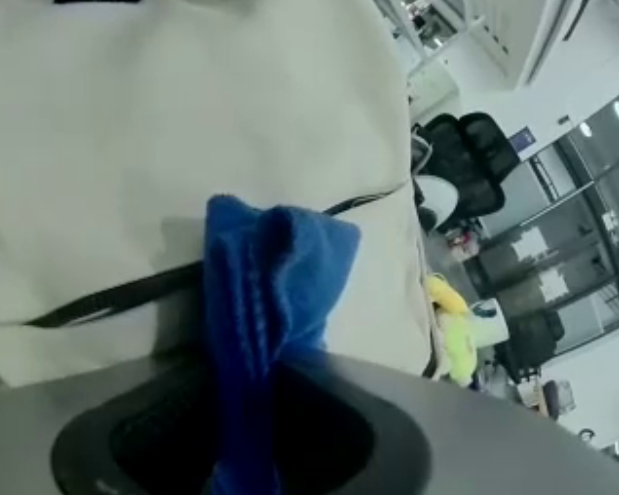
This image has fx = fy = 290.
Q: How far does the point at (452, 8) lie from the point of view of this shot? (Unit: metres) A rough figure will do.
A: 1.7 meters
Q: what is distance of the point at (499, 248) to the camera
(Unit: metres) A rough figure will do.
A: 4.9 meters
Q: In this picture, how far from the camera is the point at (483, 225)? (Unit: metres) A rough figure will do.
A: 5.0 meters
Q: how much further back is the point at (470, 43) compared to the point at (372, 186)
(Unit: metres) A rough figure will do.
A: 4.1 meters
